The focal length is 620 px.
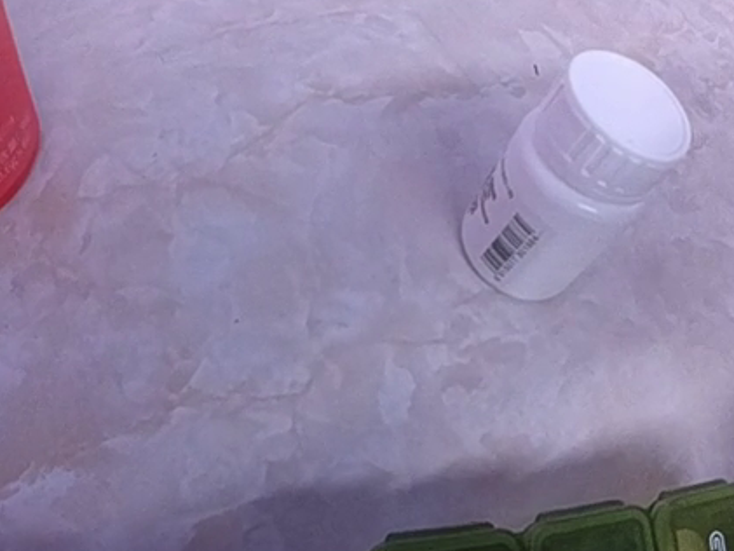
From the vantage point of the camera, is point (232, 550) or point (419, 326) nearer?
point (232, 550)

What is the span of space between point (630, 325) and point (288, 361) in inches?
3.59

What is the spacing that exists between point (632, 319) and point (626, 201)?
0.175 feet

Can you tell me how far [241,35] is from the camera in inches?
7.03

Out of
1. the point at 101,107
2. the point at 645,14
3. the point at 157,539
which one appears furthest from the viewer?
the point at 645,14

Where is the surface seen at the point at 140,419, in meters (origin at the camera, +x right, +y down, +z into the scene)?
(-0.047, 0.029, 0.119)

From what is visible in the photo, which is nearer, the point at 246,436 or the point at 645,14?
the point at 246,436

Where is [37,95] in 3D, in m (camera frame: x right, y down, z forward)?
(-0.093, -0.053, 0.154)

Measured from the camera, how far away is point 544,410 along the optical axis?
0.14 metres

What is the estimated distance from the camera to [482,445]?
0.13 m

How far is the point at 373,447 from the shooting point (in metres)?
0.13

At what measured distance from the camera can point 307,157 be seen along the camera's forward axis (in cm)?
16.0

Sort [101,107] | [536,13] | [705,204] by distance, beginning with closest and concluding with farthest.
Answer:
1. [101,107]
2. [705,204]
3. [536,13]

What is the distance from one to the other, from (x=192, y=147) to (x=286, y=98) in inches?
1.23

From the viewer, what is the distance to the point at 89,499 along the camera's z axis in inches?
4.29

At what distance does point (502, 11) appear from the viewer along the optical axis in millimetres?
212

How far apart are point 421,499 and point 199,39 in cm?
14.4

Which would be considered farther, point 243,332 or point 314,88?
point 314,88

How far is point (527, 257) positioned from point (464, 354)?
1.06 inches

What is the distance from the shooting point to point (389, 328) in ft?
0.46

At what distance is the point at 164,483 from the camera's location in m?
0.11

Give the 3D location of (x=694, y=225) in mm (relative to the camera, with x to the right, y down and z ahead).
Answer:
(106, -18, 180)

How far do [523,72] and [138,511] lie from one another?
6.85 inches
